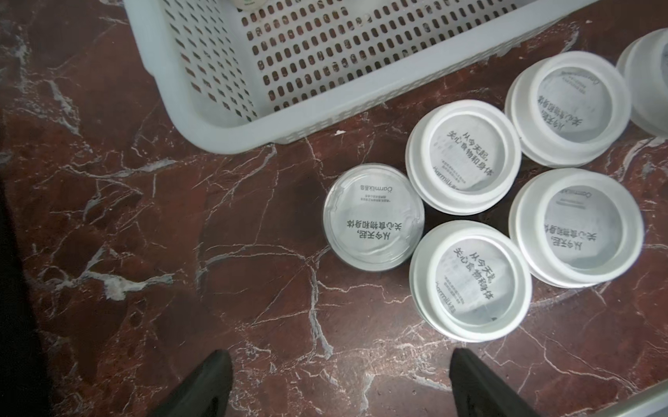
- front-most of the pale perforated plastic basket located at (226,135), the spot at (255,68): the pale perforated plastic basket located at (226,135)
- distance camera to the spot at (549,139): 6.4 inches
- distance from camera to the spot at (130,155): 10.4 inches
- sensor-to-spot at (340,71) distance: 10.0 inches
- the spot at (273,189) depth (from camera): 9.9 inches
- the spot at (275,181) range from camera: 9.9 inches
